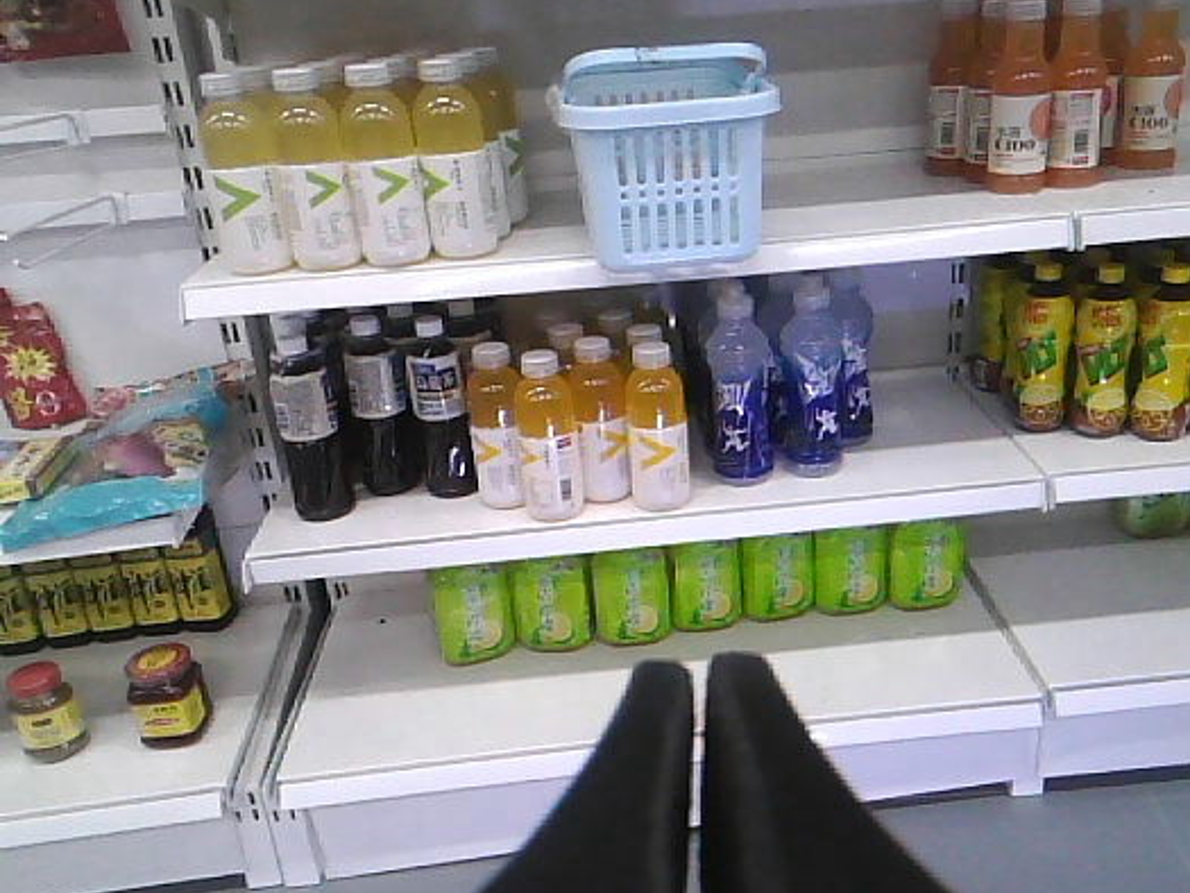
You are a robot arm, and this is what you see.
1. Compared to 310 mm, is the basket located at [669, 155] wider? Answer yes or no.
no
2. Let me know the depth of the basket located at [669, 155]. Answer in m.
Roughly 0.98 m from the viewpoint.
